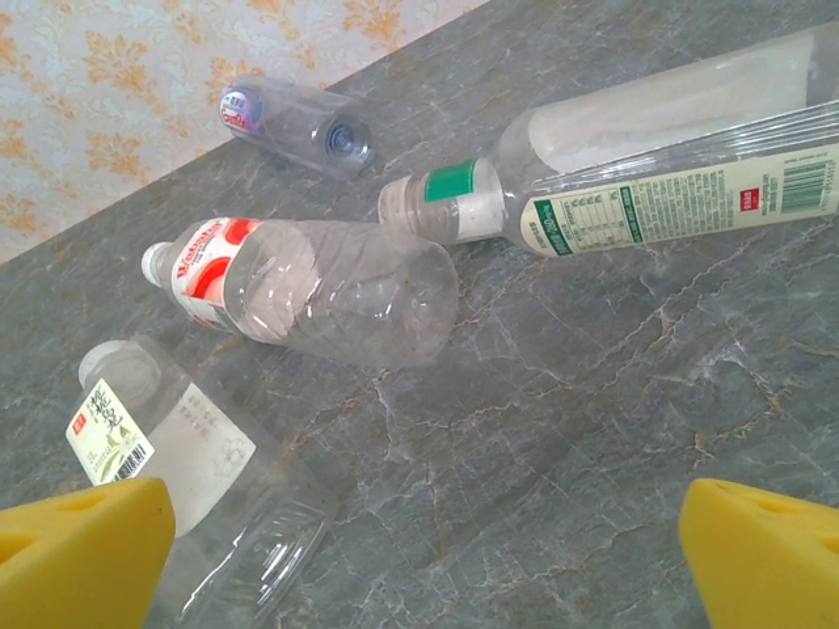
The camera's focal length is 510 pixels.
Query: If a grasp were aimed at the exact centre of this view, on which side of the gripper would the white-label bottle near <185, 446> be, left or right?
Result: left
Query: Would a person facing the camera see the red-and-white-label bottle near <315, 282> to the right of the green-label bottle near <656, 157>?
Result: yes
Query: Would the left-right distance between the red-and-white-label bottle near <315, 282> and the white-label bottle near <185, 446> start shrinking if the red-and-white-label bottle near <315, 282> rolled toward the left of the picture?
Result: yes
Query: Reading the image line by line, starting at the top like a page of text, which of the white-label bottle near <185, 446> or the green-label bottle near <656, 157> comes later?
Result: the white-label bottle
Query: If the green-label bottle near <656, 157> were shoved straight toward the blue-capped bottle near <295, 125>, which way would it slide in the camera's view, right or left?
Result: left
